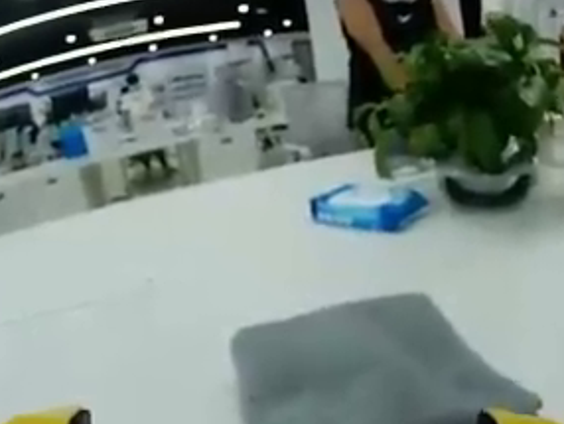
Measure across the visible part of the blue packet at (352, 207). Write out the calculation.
Actual span ~ 18.9 cm
Endpoints: (310, 207), (426, 207)
Span in pixels = 426 - 310 = 116 px
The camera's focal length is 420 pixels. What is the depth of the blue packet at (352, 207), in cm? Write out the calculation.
Distance from the camera = focal length * actual span / span in pixels = 420 * 18.9 / 116 = 68.4 cm
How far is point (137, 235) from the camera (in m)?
0.768
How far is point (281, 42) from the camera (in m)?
5.648
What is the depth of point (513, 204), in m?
0.630
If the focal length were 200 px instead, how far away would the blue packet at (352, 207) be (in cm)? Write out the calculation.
Distance from the camera = focal length * actual span / span in pixels = 200 * 18.9 / 116 = 32.6 cm
